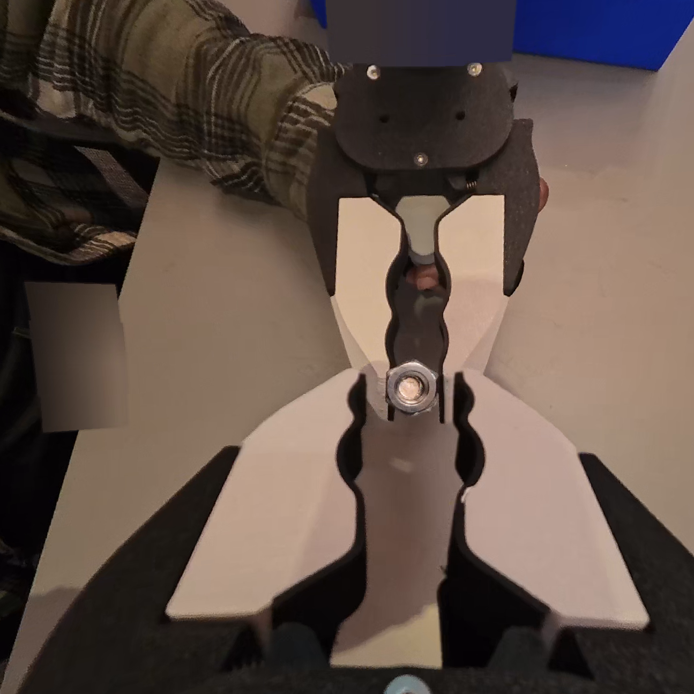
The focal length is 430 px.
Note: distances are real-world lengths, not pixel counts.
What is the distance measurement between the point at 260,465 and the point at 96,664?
0.040 m

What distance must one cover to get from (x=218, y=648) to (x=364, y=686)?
0.022 meters

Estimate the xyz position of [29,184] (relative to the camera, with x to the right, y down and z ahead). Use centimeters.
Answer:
(-27.0, -13.4, 44.8)

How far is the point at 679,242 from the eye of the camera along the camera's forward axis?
11.06 inches

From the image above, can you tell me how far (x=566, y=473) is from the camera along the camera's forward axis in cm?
7.9

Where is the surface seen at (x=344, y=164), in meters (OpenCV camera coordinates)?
(0.001, -0.073, 0.194)

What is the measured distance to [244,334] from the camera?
0.337 meters

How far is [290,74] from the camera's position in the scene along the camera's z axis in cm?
29.1

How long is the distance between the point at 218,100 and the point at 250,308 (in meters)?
0.128

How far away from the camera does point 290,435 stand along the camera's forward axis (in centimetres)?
9.8

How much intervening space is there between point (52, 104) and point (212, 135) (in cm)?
13.9

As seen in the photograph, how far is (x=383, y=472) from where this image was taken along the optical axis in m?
0.285

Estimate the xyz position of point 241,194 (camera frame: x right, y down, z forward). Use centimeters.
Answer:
(-7.6, -11.2, 37.0)

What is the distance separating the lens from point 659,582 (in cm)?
5.6

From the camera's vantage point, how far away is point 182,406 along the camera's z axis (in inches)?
13.06

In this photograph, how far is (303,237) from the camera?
1.143ft
